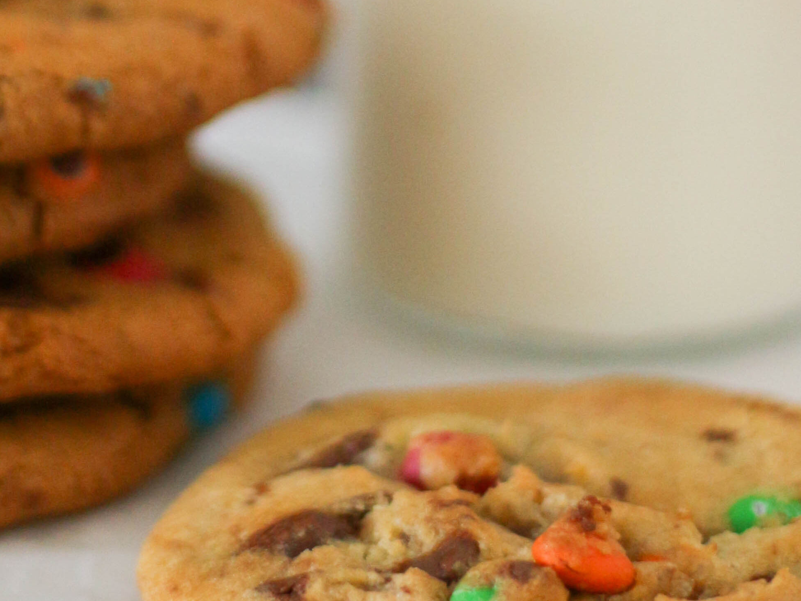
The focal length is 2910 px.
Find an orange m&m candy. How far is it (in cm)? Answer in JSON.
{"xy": [586, 551], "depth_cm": 38.1}
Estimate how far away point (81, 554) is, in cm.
42.5
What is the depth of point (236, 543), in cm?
40.0
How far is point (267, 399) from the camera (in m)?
0.481
